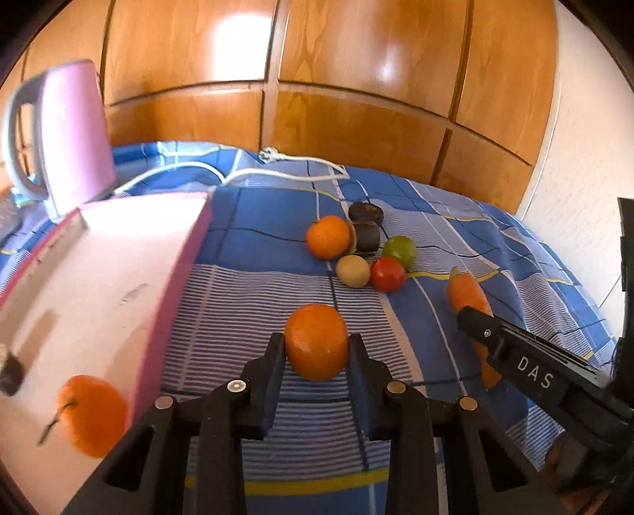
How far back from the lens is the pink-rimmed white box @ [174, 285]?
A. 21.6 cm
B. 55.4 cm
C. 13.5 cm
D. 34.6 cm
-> C. 13.5 cm
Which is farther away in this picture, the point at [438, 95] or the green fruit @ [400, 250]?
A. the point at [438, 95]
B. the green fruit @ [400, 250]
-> A. the point at [438, 95]
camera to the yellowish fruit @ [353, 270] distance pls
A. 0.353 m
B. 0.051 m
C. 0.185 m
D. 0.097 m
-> C. 0.185 m
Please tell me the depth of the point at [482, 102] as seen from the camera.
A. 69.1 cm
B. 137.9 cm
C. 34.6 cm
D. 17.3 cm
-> C. 34.6 cm
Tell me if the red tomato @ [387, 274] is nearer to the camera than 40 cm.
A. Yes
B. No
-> A. Yes
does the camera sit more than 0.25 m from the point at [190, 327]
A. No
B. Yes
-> A. No
